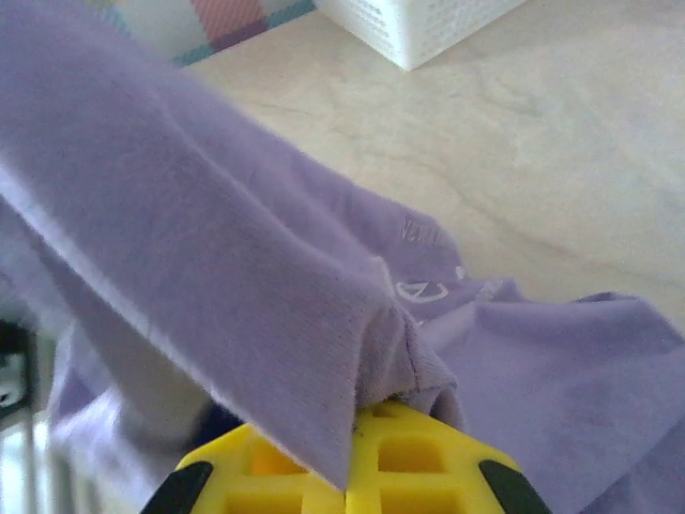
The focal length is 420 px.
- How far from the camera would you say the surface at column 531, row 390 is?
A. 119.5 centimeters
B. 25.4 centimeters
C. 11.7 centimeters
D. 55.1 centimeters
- B
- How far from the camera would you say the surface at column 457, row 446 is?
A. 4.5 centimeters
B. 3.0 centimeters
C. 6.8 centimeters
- C
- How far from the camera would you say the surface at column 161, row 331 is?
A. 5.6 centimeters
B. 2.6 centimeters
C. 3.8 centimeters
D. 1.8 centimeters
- A
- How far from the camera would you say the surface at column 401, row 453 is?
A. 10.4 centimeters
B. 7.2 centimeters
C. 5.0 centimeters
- B
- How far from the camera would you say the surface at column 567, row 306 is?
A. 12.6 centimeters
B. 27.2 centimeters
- B
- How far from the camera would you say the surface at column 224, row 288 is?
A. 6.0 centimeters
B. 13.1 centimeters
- A
